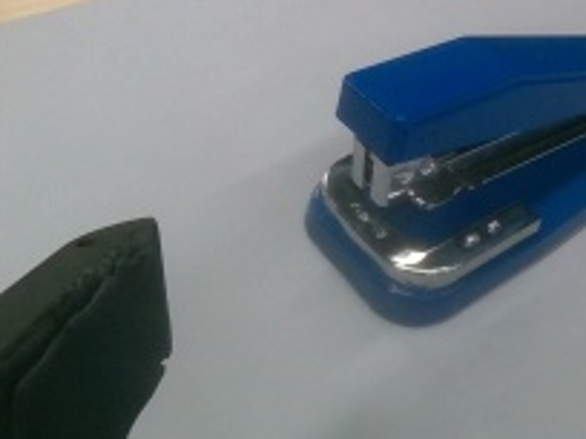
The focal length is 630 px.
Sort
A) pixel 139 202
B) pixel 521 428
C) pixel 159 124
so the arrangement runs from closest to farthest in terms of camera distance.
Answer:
pixel 521 428, pixel 139 202, pixel 159 124

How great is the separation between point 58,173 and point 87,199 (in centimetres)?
1.7

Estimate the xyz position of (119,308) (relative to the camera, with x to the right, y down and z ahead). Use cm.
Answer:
(-2.1, 1.1, 8.2)

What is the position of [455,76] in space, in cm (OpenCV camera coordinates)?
(4.0, -3.6, 15.0)

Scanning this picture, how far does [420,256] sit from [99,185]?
10.8 cm

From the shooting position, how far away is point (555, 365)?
15.5 cm

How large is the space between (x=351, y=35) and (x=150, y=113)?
0.093 meters

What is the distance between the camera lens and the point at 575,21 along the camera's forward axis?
0.275 metres

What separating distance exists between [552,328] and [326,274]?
0.213 ft

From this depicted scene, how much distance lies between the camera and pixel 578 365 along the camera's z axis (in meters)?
0.154

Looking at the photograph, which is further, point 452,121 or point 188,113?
point 188,113

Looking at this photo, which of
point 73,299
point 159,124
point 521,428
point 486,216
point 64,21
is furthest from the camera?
point 64,21

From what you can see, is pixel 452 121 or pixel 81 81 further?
pixel 81 81

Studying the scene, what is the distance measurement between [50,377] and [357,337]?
0.347 ft

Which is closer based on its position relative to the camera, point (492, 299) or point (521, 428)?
point (521, 428)

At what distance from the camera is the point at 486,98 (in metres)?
0.149

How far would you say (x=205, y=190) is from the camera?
0.206 meters

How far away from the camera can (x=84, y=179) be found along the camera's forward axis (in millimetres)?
212

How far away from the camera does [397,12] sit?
28.1 centimetres

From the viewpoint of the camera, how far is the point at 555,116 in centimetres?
16.9

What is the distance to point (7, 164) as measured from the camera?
8.62 inches

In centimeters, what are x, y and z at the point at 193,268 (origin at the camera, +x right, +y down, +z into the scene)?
(-2.7, 1.4, 18.4)

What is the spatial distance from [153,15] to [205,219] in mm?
128
